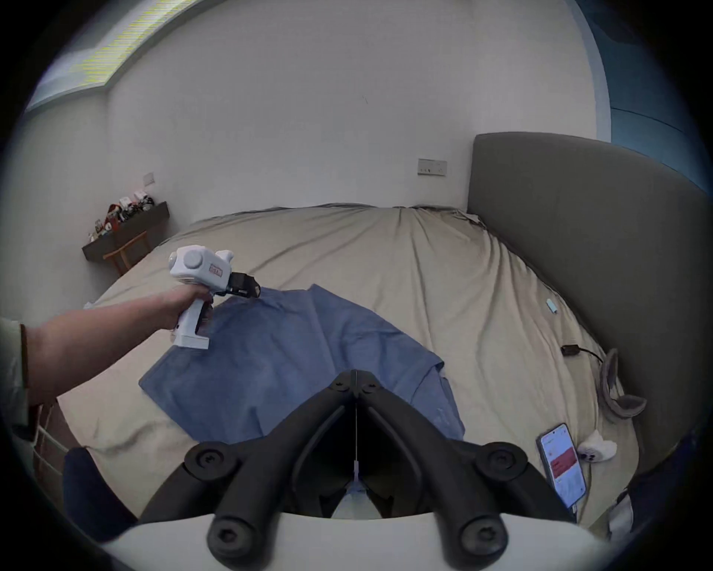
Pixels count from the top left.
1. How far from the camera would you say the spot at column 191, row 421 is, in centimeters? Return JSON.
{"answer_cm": 22.5}
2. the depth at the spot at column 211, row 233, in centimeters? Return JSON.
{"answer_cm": 98.5}
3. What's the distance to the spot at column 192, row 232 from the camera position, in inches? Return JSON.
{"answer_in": 41.0}
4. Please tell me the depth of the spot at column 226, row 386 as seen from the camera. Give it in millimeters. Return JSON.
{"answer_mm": 297}
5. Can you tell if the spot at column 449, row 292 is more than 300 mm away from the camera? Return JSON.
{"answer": true}
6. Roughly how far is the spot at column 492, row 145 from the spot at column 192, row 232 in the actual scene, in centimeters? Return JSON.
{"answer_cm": 176.1}
